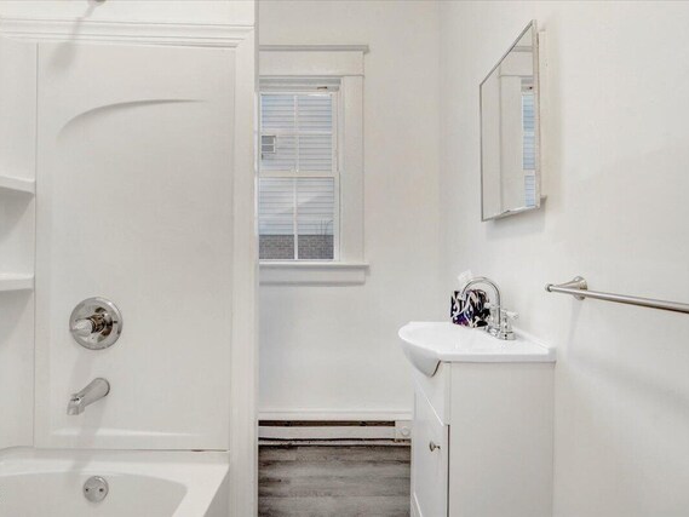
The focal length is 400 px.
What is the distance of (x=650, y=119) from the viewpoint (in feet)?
2.67

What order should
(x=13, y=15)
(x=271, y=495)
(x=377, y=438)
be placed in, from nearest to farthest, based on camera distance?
(x=13, y=15) → (x=271, y=495) → (x=377, y=438)

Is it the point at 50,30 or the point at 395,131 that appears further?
the point at 395,131

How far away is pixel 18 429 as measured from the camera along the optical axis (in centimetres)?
132

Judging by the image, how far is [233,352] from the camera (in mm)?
1327

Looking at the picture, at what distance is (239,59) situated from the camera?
1.31m

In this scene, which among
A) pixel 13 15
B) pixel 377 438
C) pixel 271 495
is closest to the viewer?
pixel 13 15

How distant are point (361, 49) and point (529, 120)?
1.56 meters

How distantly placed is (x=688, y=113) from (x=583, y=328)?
0.55 meters

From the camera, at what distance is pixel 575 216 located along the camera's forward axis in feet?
3.56

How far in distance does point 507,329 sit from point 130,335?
50.2 inches

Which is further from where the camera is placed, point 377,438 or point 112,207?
point 377,438

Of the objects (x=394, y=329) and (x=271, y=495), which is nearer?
(x=271, y=495)

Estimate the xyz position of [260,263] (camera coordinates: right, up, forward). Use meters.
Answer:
(-0.52, -0.03, 2.52)

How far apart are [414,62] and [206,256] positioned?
1.95 m

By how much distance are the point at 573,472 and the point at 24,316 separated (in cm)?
171

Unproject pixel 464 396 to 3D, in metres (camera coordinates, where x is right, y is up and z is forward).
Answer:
(0.34, -0.39, 1.15)

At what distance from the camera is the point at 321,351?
255 cm

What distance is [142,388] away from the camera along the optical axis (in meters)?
1.33

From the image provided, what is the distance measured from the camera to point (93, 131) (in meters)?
1.32

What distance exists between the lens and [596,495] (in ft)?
3.22

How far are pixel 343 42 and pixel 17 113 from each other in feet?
6.01

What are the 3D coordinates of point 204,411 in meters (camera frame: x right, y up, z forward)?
(-0.46, -0.50, 1.33)
